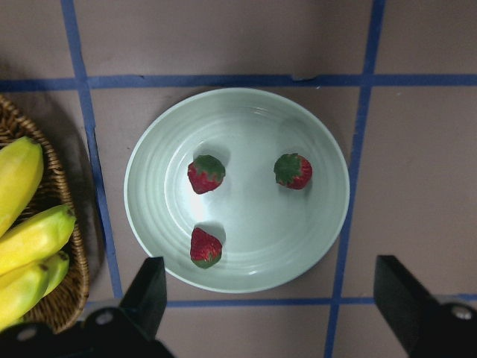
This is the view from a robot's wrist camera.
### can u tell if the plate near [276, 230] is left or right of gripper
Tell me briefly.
The plate near [276, 230] lies to the gripper's right.

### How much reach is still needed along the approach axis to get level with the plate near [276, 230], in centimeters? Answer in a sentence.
The approach depth from the fingertips to the plate near [276, 230] is about 17.7 centimeters.

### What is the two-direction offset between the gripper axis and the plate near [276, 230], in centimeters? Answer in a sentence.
It's 1.6 centimeters to the right and 5.1 centimeters down in the gripper's frame.

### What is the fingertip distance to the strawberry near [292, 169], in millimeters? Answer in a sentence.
The gap between the jaw tips and the strawberry near [292, 169] is about 143 millimeters.

